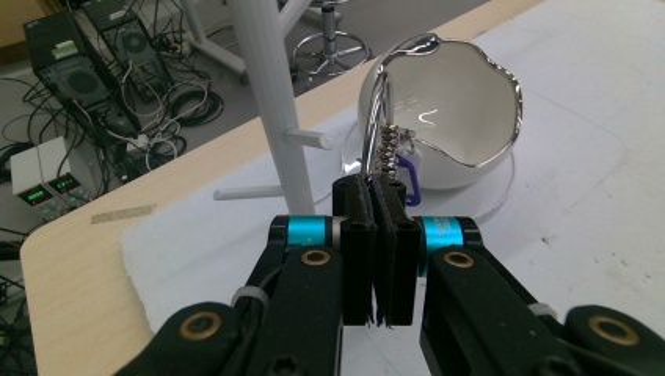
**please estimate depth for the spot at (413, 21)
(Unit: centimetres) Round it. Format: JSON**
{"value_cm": 174}

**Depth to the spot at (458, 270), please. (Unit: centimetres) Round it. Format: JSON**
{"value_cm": 7}

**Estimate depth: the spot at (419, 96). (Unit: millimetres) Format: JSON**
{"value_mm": 322}

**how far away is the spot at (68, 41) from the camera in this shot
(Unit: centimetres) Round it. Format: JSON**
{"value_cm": 113}

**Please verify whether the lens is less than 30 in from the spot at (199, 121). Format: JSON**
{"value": false}

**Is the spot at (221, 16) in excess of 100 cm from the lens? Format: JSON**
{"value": true}

